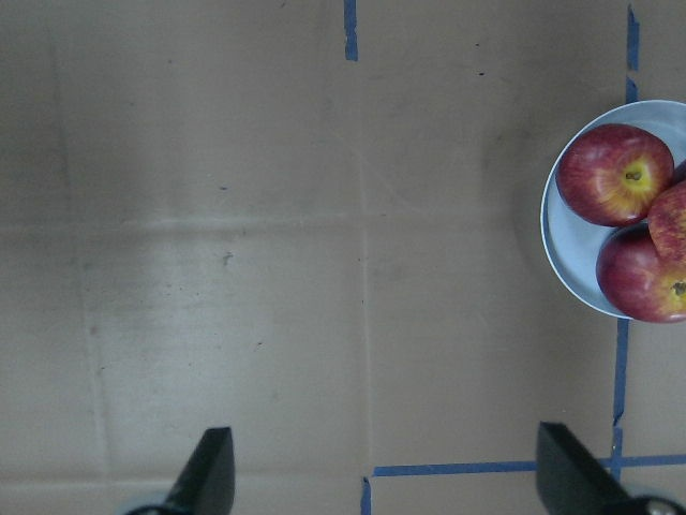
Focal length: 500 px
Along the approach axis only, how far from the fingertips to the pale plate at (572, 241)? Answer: roughly 274 mm
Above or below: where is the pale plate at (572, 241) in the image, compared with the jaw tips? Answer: above
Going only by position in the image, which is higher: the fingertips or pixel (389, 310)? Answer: pixel (389, 310)
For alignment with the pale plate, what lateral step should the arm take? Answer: right by 181 mm
